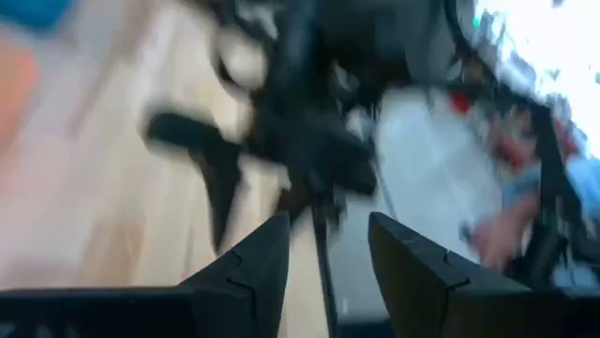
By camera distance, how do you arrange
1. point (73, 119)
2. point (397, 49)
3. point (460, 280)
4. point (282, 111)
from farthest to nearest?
point (73, 119)
point (282, 111)
point (397, 49)
point (460, 280)

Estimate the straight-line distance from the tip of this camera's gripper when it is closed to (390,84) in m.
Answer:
0.124

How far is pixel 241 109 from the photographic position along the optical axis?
0.508m

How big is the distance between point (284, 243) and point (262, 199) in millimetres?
341

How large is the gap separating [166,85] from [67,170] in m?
0.190

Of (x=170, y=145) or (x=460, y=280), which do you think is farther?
(x=170, y=145)

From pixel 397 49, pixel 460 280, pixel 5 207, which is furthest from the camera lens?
pixel 5 207

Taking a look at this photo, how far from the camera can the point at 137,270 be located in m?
0.276

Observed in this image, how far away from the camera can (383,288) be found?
3.57 inches

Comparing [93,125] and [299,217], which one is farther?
[93,125]

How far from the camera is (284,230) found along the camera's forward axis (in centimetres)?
9.1

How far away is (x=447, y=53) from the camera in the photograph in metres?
0.194

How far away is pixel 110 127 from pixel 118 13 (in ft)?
0.733

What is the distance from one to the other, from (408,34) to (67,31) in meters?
0.416

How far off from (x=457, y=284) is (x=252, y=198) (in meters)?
0.369

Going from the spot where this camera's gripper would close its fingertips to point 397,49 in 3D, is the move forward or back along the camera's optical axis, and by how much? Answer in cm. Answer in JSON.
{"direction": "forward", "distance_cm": 6.5}

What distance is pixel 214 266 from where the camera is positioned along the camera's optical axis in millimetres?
66

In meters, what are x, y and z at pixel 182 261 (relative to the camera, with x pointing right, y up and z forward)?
(-0.122, -0.091, 0.308)

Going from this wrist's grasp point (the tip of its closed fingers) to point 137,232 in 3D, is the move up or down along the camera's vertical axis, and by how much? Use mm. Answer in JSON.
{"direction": "down", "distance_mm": 40}

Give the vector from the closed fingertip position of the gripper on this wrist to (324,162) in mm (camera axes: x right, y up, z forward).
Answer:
(4, 25, 81)

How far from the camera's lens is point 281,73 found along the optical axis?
0.213m

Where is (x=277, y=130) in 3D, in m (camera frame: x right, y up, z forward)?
(-0.017, 0.029, 0.213)

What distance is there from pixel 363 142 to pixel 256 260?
12.9 cm

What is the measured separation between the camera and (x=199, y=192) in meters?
0.366

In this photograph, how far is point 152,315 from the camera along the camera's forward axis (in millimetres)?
35

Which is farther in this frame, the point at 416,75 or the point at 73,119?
the point at 73,119

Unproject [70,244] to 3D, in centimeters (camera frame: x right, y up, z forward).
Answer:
(-19.6, -6.1, 25.4)
